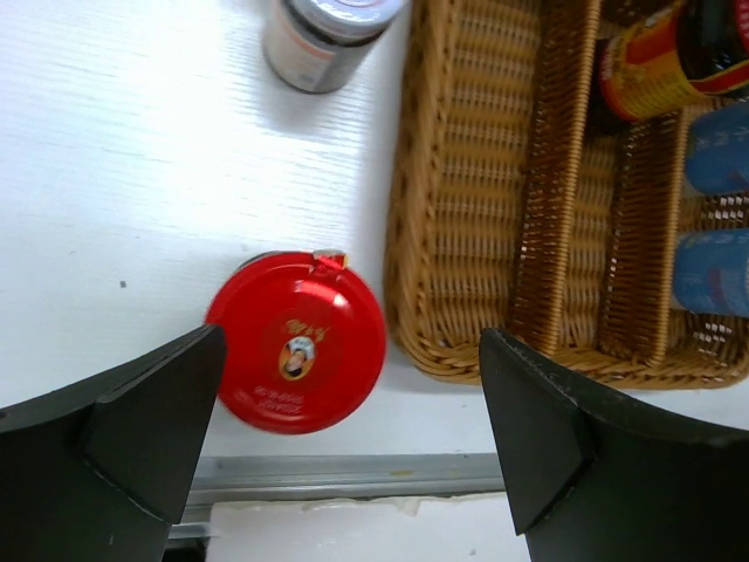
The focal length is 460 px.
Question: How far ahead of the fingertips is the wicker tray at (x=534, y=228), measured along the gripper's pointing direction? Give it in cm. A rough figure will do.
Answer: Approx. 15cm

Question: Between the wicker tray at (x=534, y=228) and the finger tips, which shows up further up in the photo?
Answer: The wicker tray at (x=534, y=228)

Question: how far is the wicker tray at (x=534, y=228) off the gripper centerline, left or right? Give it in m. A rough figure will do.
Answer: 0.12m right

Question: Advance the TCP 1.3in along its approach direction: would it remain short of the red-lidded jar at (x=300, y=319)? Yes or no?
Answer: No

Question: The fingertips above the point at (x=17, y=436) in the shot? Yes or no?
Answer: Yes

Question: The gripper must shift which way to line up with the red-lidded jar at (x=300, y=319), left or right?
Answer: Left

